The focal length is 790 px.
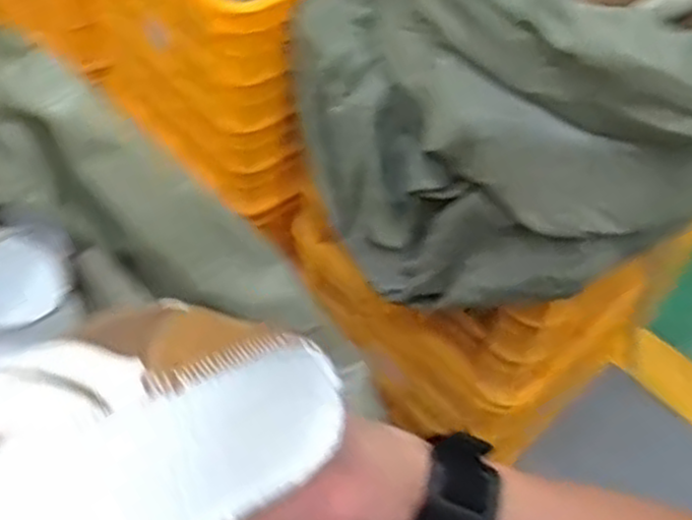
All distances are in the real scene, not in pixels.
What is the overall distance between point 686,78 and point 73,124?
1.519ft

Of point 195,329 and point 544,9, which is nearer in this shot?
point 195,329

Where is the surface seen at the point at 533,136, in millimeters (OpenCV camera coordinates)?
(156, -104, 681)

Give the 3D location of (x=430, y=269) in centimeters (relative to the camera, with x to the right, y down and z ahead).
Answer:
(8.7, 0.9, 86.1)

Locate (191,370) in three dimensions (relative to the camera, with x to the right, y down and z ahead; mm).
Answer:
(-58, 41, 291)

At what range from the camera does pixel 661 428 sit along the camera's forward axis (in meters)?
1.444

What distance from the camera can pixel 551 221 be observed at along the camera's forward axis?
0.712 metres

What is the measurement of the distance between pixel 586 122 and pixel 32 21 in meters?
1.179

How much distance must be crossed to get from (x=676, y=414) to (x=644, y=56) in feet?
3.391

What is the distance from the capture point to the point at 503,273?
0.814 meters

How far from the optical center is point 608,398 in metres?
1.411

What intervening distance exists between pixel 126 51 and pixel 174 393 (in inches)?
41.24

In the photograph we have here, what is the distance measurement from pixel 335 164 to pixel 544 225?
0.261 m

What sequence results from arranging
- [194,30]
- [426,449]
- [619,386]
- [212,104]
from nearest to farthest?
[426,449] → [194,30] → [212,104] → [619,386]

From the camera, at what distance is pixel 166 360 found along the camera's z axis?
29.3cm

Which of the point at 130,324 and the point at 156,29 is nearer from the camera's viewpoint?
the point at 130,324

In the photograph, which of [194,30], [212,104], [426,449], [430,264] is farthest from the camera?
[212,104]

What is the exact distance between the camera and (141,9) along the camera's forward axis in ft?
3.567

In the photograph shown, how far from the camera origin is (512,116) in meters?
0.680

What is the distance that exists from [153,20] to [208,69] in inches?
5.03

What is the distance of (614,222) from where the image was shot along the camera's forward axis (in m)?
0.717

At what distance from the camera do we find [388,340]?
1.166 meters

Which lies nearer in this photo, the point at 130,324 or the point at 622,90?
the point at 130,324
